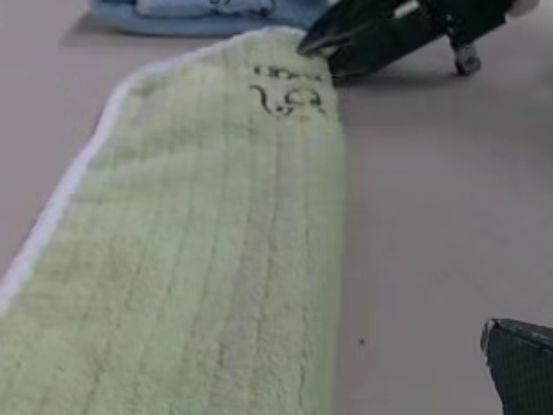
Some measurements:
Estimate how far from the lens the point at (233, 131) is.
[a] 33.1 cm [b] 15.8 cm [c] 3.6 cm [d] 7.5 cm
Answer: a
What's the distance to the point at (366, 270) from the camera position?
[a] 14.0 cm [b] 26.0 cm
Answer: b
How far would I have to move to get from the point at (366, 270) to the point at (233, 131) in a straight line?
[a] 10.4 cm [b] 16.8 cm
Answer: a
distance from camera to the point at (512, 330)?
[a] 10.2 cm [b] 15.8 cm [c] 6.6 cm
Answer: a
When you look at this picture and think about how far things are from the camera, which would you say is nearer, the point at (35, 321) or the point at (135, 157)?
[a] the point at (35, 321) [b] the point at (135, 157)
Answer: a
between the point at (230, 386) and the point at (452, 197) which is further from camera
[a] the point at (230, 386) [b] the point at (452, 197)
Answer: b
